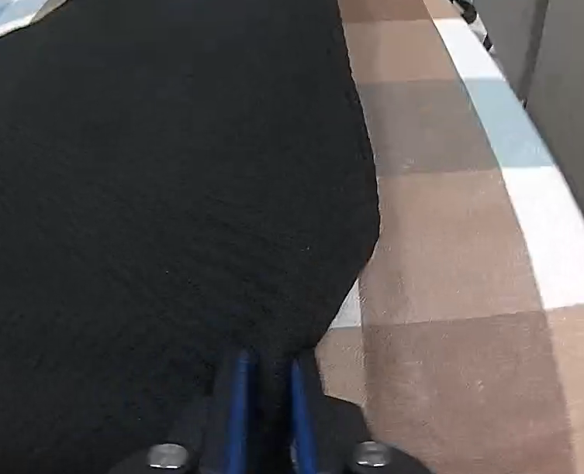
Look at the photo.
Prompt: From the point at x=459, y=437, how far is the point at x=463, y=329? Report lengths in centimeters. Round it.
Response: 4 cm

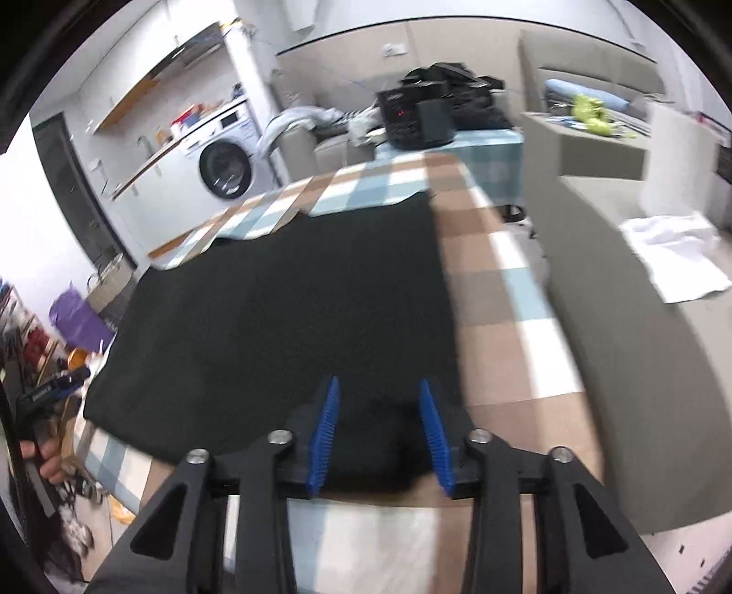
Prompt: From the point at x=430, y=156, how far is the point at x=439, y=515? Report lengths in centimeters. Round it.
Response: 66 cm

